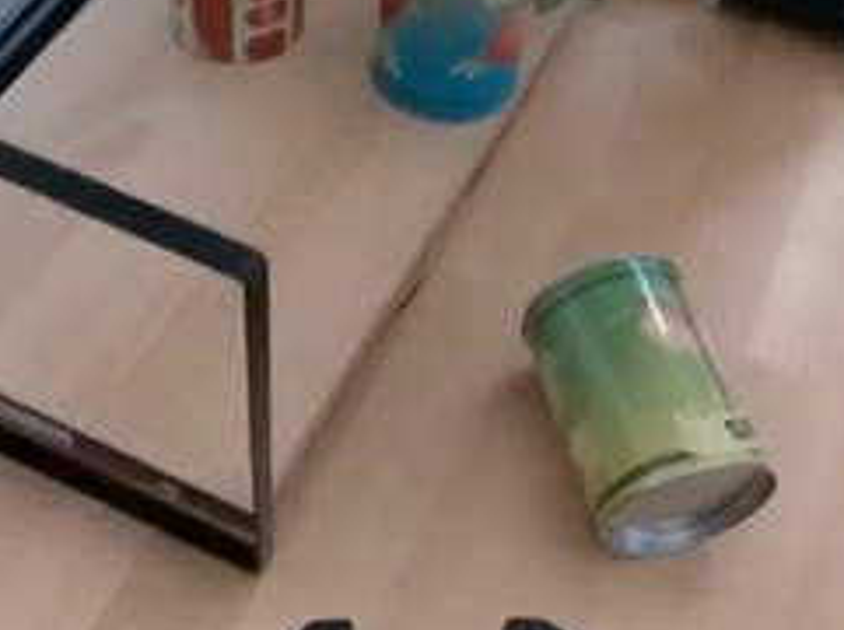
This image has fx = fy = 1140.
Q: Give the true size of the green-labelled can at (663,442) along its longest axis. [cm] Digits only.
A: 11.6
Q: Width across the green-labelled can at (663,442), please. [cm] Digits only.
A: 6.1
Q: What's the depth of the green-labelled can at (663,442) in this frame? [cm] Digits only.
A: 40.0
